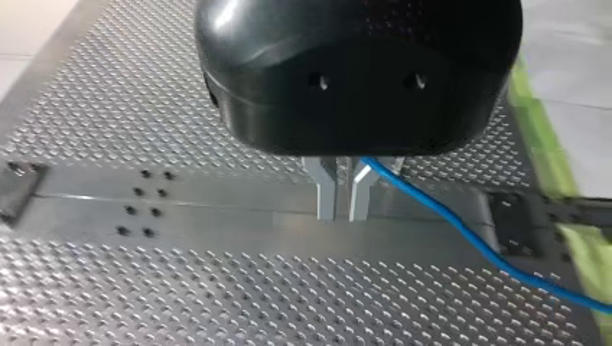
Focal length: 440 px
real distance the spot at x=220, y=180 to the spot at x=171, y=221 = 8.4 cm
viewer distance to the spot at x=477, y=270 = 51.1 cm
Euclidean the spot at x=62, y=281–the spot at x=339, y=244 = 30.8 cm
distance from the spot at x=562, y=152 to the spot at x=23, y=221 = 72.4 cm
depth at the spot at x=23, y=221 = 52.1 cm
